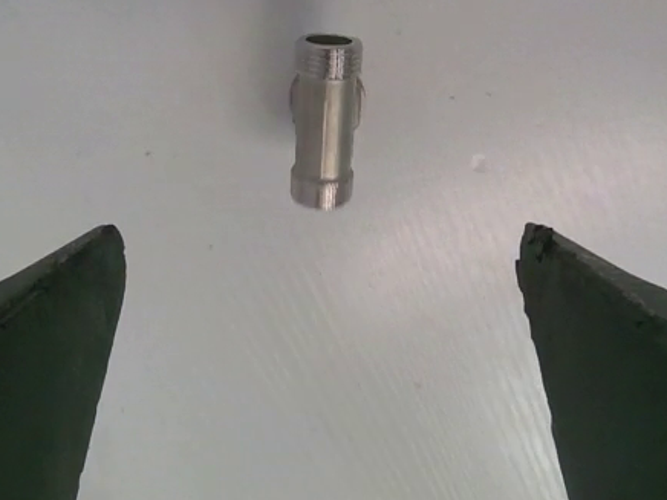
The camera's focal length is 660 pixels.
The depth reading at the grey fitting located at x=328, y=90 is 20.1 cm.
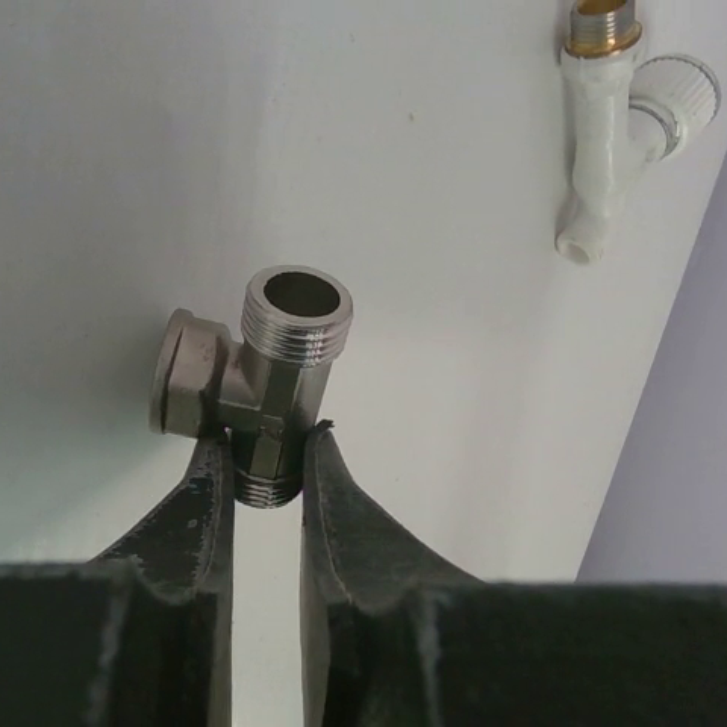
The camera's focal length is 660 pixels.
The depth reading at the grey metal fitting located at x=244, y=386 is 13.2 cm.
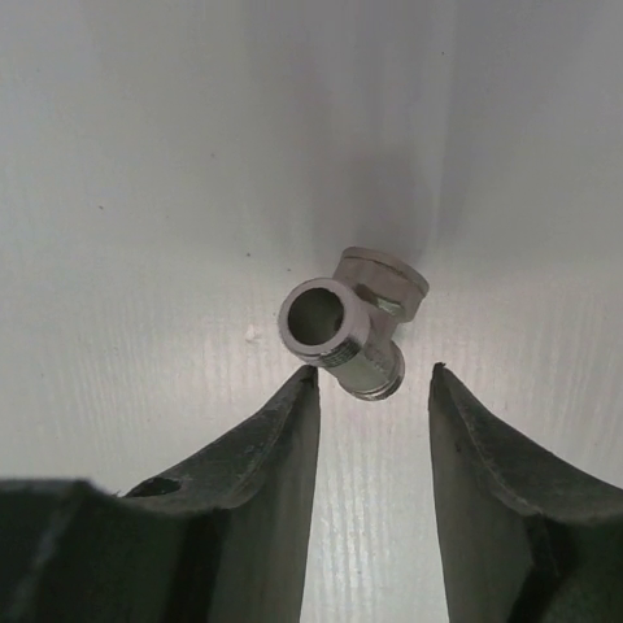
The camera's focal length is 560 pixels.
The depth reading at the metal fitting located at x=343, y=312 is 12.4 cm.
